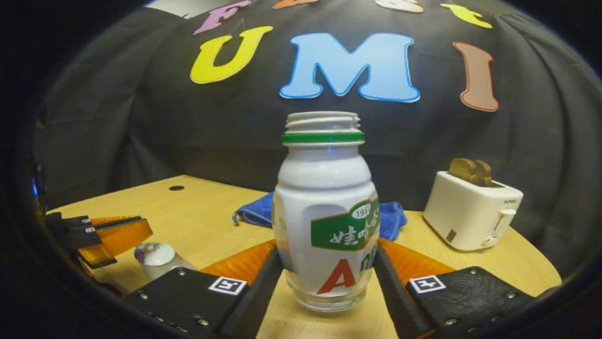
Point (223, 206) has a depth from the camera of 0.455 metres.
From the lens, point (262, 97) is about 0.508 metres away.
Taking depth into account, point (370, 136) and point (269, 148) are 0.287 metres apart.
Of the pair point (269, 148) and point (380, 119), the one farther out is point (269, 148).
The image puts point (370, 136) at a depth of 0.444 metres.
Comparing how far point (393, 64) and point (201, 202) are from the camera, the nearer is point (393, 64).
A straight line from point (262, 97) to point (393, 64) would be 0.381 metres long.
